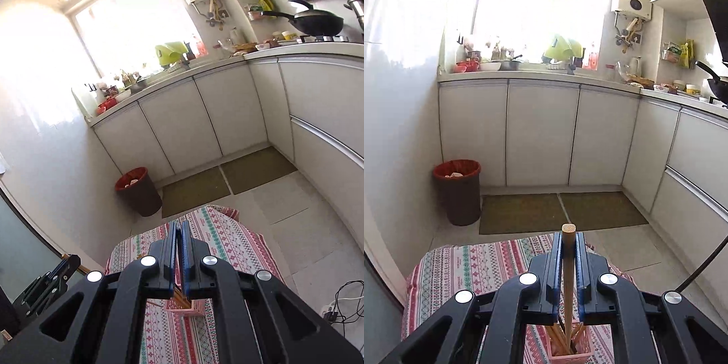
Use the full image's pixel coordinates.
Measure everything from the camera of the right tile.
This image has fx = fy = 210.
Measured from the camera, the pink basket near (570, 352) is 29.4 cm away.
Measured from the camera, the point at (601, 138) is 125.9 cm away.
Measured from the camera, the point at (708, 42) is 91.9 cm away.
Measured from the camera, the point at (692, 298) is 65.4 cm away.
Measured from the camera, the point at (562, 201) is 135.8 cm away.
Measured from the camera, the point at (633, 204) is 135.8 cm away.
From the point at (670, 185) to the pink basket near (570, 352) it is 92.8 cm.
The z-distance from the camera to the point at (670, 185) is 92.7 cm.
